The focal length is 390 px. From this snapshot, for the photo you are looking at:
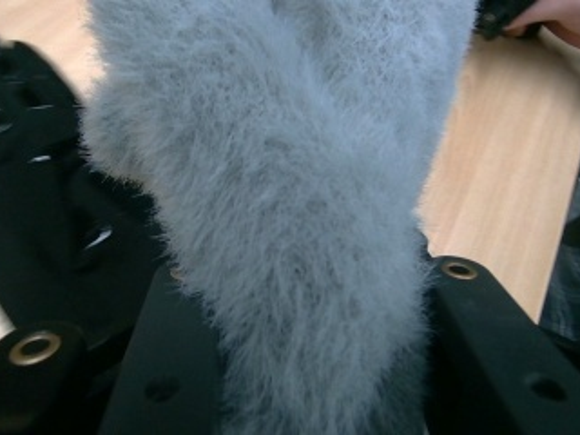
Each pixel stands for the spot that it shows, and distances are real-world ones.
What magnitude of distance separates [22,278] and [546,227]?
350 millimetres

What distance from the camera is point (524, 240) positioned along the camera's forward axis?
0.977 feet

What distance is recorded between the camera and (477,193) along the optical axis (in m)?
0.30

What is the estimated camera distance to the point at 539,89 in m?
0.36

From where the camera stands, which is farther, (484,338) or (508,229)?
(508,229)

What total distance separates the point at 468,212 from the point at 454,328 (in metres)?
0.25

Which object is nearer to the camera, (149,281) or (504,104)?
(149,281)

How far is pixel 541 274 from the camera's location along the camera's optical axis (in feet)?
0.96

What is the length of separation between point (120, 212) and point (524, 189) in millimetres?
295

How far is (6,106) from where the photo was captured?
21.5 centimetres

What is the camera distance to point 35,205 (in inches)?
7.92

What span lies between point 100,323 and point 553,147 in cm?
36.5

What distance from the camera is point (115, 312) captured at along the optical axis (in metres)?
0.19

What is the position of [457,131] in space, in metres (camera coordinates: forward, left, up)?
(0.317, -0.132, 0.068)

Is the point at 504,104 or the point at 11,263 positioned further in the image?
the point at 504,104

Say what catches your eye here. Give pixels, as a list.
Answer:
- mitten (289, 225)

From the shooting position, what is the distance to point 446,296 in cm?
7.2

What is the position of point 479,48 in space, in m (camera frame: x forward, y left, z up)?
(0.357, -0.169, 0.152)
